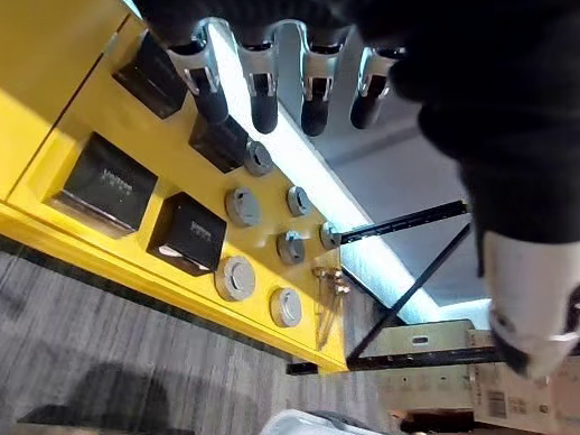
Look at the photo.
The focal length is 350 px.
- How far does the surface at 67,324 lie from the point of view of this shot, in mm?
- 535 mm or so.
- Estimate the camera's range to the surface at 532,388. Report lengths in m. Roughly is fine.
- Its depth is about 1.16 m.
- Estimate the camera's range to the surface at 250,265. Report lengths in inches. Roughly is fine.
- 24 in from the camera.
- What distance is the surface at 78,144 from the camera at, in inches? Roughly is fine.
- About 16 in from the camera.
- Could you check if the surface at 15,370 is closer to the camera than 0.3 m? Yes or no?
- no
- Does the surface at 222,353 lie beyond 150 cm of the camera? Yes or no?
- no
